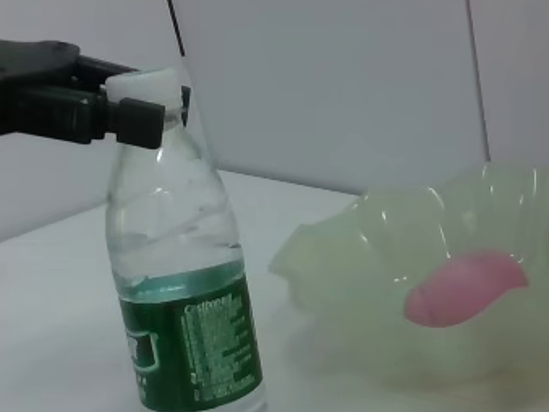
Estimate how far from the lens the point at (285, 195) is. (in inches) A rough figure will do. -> 34 inches.
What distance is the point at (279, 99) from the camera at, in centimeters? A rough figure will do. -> 88 centimeters.
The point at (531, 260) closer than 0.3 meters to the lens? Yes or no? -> No.
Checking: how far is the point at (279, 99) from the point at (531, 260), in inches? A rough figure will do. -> 14 inches.
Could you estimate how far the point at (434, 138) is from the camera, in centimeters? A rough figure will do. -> 73 centimeters.
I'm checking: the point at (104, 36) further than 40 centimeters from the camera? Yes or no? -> Yes.
